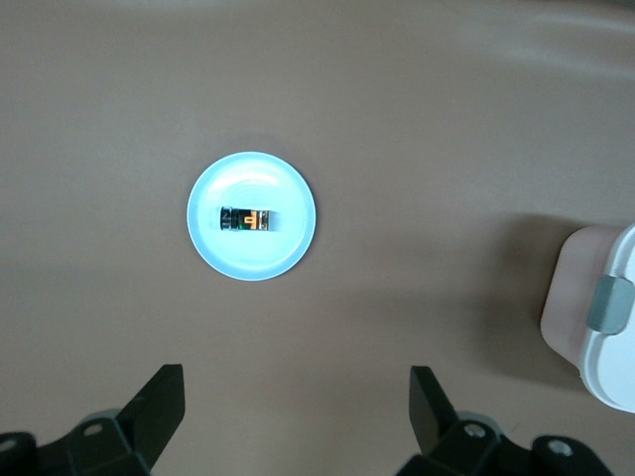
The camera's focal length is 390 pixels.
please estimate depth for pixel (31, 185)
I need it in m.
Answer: 0.564m or so.
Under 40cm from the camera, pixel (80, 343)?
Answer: no
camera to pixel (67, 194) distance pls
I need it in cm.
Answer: The camera is 56.6cm from pixel (67, 194).
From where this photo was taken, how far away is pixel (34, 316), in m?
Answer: It's about 0.585m away.
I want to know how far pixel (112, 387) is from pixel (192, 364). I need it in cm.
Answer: My estimate is 13.3cm.
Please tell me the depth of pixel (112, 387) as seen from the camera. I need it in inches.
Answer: Looks like 23.5in.
